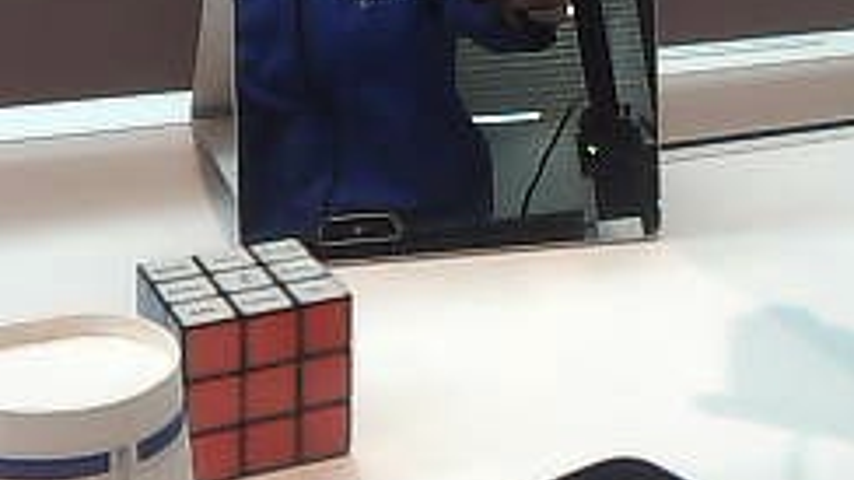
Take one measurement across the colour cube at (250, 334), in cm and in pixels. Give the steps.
Actual size ≈ 7.6 cm
Edges: (232, 249), (279, 468)
Size in pixels = √((279 − 232)² + (468 − 249)²) = 224 px
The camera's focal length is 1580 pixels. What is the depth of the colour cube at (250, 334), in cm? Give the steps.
Depth = focal length × actual size ÷ size in pixels = 1580 × 7.6 ÷ 224 = 53.6 cm
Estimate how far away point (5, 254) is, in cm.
68.0
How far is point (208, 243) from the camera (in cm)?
70.7
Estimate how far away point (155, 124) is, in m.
0.86
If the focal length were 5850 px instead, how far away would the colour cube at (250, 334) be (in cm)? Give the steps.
Depth = focal length × actual size ÷ size in pixels = 5850 × 7.6 ÷ 224 = 198.5 cm
